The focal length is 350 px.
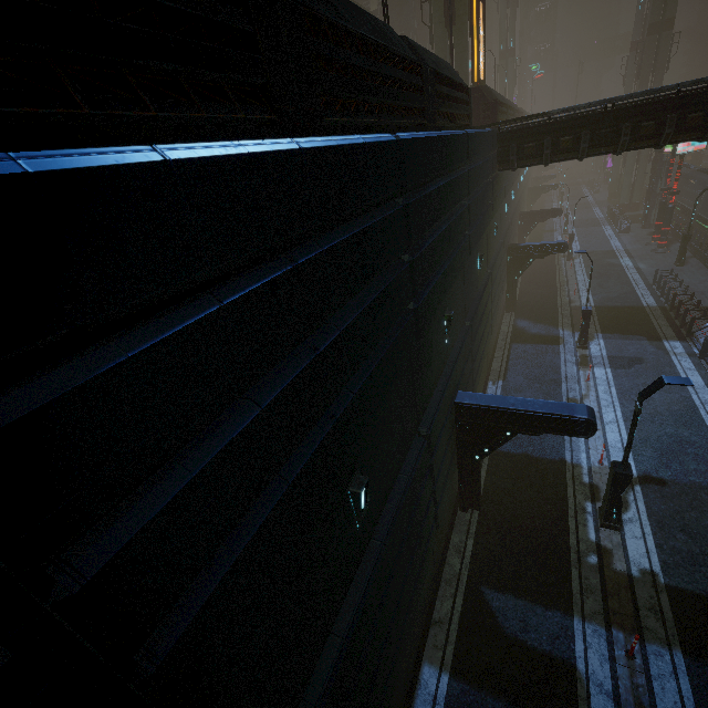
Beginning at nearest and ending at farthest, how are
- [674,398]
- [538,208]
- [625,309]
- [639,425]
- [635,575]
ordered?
[635,575]
[639,425]
[674,398]
[625,309]
[538,208]

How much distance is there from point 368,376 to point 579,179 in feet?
320

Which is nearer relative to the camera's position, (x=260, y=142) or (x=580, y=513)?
(x=260, y=142)

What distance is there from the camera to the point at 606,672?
8.52 metres

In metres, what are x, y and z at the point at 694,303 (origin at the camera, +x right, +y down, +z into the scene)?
(20.63, -3.05, 21.47)

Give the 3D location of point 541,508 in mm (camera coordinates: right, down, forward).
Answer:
(6592, 5425, 12445)

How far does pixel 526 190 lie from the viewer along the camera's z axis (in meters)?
45.0

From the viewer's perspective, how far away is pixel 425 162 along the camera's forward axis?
21.9 ft

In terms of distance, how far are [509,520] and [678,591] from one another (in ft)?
14.4

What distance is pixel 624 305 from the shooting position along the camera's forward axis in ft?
79.7

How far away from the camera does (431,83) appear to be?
27.9 feet

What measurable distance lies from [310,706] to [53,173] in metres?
5.90

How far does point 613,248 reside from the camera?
35.0 metres

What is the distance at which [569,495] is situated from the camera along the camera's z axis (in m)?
12.7

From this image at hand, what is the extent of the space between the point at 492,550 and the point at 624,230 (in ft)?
137

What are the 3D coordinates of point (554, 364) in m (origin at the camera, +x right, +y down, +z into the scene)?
(11.21, 0.59, 19.77)

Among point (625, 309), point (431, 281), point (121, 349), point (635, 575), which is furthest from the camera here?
point (625, 309)

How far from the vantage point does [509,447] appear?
15109 millimetres

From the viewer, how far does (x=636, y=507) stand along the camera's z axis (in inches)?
468

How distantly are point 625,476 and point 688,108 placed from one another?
13438mm

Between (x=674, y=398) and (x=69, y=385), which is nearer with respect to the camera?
(x=69, y=385)

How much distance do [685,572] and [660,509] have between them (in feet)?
6.94

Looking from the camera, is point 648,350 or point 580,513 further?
point 648,350
